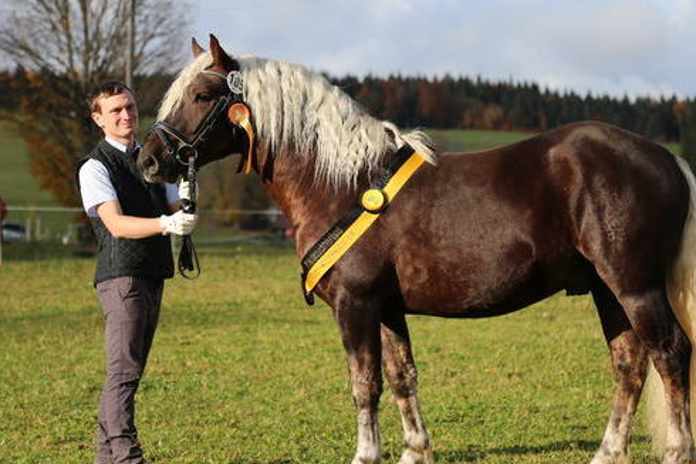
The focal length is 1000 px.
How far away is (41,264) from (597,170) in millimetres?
19903

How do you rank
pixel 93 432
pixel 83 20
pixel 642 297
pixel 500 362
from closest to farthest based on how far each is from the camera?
pixel 642 297 → pixel 93 432 → pixel 500 362 → pixel 83 20

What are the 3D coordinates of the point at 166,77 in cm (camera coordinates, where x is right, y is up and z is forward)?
(-625, 535, 3490)

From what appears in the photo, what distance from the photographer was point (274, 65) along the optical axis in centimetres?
547

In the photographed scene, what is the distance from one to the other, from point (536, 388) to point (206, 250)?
22428 millimetres

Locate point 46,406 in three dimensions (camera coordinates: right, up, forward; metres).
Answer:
(-2.47, -1.43, 8.28)

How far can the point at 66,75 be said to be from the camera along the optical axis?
112 ft

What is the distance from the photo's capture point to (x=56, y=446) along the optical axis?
690 cm

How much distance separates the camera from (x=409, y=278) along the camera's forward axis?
5268mm

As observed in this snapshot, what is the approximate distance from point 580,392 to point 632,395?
2907mm

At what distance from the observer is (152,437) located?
7.09m

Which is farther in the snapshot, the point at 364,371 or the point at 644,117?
the point at 644,117

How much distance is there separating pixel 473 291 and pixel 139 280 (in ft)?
6.03

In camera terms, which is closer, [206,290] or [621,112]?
[206,290]

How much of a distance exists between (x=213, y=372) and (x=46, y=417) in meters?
2.32

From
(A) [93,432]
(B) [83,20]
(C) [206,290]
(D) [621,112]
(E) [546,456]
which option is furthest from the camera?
(D) [621,112]

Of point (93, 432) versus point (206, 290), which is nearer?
point (93, 432)

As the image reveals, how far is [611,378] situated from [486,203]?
456 centimetres

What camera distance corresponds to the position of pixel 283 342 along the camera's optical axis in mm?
11769

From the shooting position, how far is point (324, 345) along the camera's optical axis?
37.7 ft

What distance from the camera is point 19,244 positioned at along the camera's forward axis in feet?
98.6

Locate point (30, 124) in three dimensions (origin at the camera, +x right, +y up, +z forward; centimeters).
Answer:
(-1108, 377, 3538)

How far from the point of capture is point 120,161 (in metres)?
5.60
